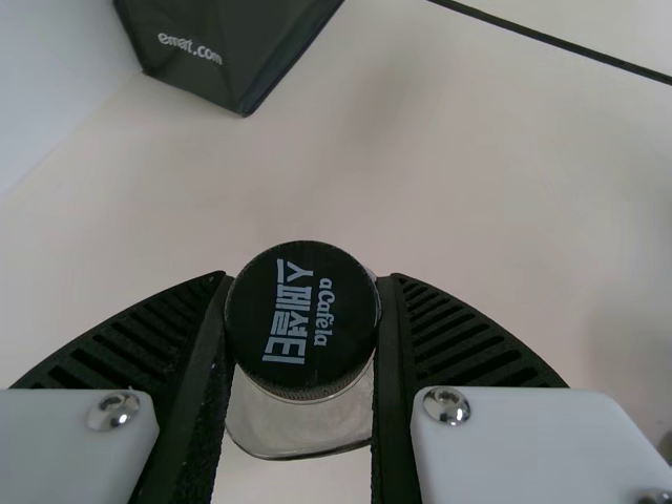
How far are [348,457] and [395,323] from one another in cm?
22.1

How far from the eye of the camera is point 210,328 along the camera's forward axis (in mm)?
97

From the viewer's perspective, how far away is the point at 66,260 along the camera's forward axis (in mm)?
334

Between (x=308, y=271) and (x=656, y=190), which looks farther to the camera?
(x=656, y=190)

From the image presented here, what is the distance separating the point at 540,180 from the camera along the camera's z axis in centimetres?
39.5

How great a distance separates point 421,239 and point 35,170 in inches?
13.99

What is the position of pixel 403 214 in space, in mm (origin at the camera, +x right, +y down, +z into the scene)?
(61, -28, 370)

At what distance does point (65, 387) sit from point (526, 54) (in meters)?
0.54

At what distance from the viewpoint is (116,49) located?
0.39 meters

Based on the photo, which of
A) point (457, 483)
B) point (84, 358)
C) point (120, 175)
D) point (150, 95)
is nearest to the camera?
point (457, 483)

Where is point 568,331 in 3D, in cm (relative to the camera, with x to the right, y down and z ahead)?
(18.9, 6.9, 33.0)

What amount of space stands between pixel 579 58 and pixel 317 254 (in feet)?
1.70

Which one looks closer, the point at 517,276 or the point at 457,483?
the point at 457,483

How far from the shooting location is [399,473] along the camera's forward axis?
0.210ft

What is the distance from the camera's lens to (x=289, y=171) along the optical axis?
1.263 feet

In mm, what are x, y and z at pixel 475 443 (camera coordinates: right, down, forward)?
(21, 30, 61)

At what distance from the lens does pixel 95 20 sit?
361mm

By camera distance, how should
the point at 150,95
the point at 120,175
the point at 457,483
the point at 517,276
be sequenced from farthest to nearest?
the point at 150,95, the point at 120,175, the point at 517,276, the point at 457,483

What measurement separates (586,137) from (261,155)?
0.33 meters

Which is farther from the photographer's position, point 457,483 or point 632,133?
point 632,133

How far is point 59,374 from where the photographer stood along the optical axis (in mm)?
80

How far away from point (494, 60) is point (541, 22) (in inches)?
4.06

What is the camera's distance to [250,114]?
1.354 feet
